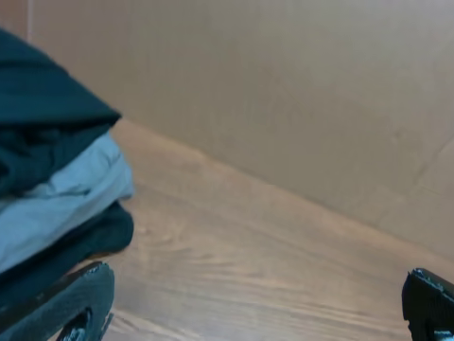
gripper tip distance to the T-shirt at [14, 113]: 0.275 m.
